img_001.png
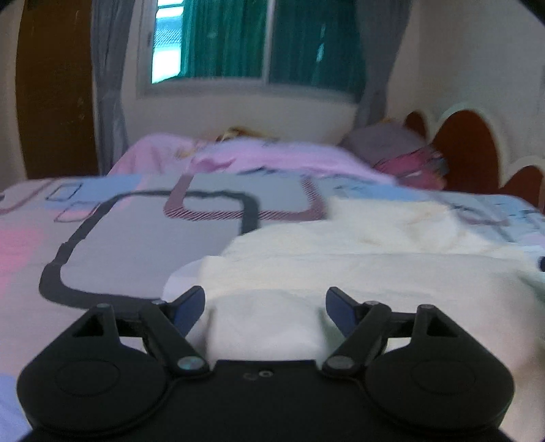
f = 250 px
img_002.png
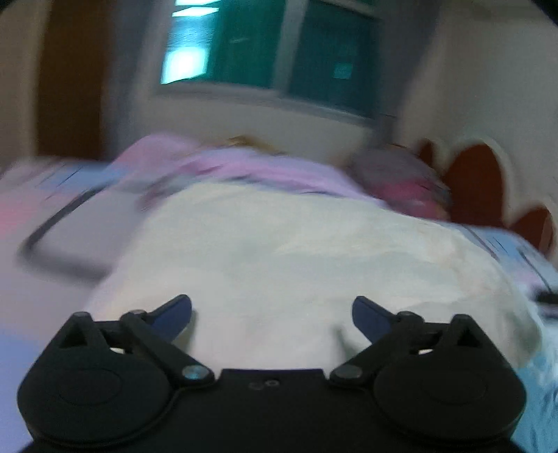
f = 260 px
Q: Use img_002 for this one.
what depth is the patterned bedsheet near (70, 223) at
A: Around 0.300 metres.
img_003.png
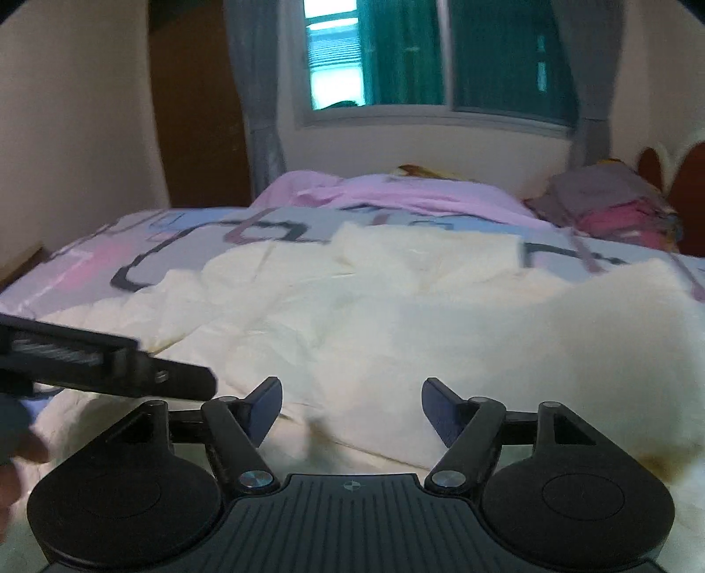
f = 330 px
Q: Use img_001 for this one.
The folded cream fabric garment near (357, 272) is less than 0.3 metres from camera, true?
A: yep
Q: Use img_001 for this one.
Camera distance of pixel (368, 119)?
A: Roughly 1.610 metres from the viewpoint.
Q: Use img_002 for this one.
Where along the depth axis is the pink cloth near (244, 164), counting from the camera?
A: Somewhere near 0.684 metres.
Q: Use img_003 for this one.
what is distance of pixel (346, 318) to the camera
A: I'd estimate 0.268 metres.
